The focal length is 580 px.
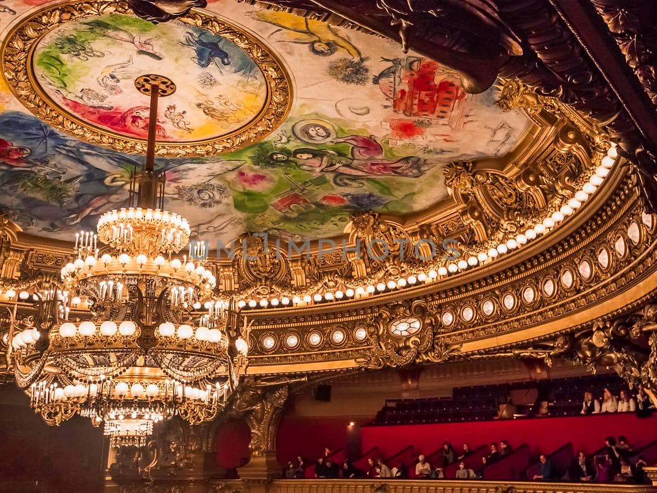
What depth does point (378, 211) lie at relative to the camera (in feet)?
43.5

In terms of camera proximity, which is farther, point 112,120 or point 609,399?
point 609,399

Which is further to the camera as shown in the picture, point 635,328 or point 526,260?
point 526,260

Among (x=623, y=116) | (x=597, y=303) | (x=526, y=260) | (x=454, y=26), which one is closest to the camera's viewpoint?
(x=454, y=26)

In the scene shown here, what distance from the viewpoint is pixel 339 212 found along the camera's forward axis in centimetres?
1344

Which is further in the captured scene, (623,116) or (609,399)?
(609,399)

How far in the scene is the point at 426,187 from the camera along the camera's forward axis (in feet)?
39.3

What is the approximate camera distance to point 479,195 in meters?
11.2

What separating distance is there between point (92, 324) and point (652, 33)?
7.09 metres

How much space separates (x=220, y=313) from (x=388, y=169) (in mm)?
4555

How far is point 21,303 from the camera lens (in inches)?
563

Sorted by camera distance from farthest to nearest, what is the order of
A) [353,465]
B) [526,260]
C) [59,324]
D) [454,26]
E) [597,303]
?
[353,465] > [526,260] > [597,303] > [59,324] > [454,26]

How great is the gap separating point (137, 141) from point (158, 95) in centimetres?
170

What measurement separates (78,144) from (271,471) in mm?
10245

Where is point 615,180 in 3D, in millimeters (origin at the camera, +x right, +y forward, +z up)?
(4011, 8213, 916)

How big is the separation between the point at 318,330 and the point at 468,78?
42.6 feet

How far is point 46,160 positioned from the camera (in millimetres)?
11063

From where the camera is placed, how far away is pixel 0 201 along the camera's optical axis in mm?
12701

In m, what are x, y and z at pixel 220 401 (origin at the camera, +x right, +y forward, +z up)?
(-2.87, 15.46, -4.10)

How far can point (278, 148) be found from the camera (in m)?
10.7

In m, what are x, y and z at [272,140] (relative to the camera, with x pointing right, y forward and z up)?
(-1.01, 10.44, 1.90)

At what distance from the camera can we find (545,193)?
10219 millimetres

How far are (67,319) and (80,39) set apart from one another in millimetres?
3860
